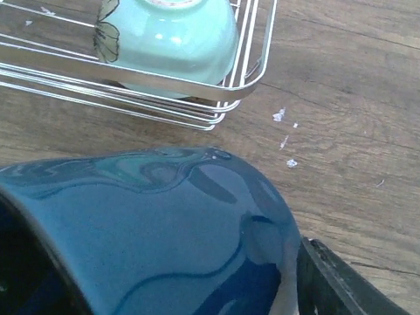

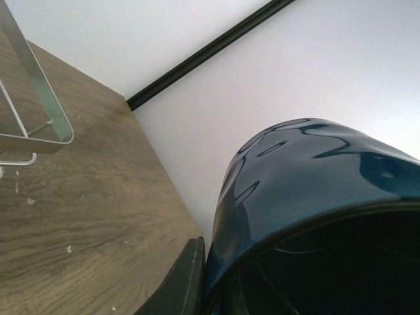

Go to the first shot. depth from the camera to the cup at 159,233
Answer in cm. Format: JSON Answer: {"result_cm": 7.6}
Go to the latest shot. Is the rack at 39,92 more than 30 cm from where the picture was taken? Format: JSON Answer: {"result": false}
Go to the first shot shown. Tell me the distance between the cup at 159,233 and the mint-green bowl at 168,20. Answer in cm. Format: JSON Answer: {"result_cm": 18.4}
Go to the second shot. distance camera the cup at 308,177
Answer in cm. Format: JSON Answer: {"result_cm": 6.7}
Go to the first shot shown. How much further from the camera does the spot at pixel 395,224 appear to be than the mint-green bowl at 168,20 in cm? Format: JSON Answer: {"result_cm": 6.3}
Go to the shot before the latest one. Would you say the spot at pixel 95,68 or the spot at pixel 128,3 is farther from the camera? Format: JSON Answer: {"result": "spot at pixel 128,3"}
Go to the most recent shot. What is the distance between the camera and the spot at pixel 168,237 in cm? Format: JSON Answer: {"result_cm": 52.5}
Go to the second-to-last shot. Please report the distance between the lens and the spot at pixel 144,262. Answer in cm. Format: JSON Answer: {"result_cm": 7.0}
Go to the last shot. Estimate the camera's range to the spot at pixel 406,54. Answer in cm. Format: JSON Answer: {"result_cm": 69.8}
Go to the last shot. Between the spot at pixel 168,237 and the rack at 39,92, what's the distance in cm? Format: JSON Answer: {"result_cm": 38.2}
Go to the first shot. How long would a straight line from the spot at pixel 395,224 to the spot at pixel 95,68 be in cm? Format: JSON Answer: {"result_cm": 26.4}
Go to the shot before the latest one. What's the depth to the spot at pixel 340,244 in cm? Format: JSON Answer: {"result_cm": 27.5}
